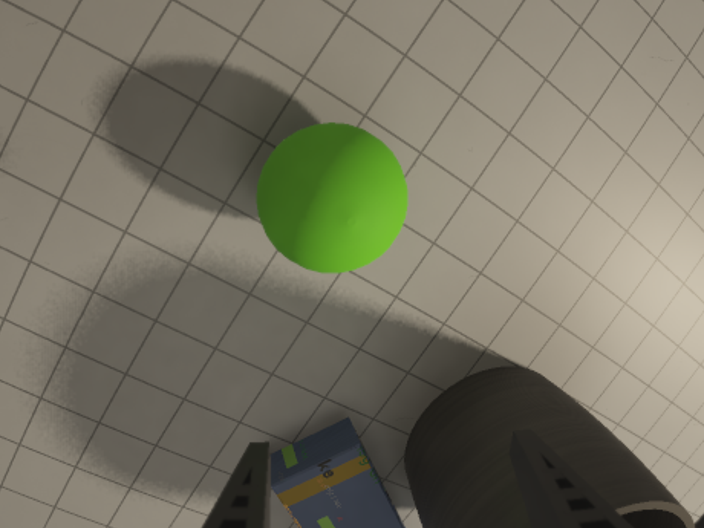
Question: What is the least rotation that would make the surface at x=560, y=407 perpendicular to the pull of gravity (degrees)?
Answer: Around 86 degrees

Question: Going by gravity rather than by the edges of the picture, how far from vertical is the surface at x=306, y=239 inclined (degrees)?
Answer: Around 54 degrees

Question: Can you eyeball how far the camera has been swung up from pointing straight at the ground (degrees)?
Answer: Around 27 degrees

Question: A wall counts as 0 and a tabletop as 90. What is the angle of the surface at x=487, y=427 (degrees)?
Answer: Around 4 degrees

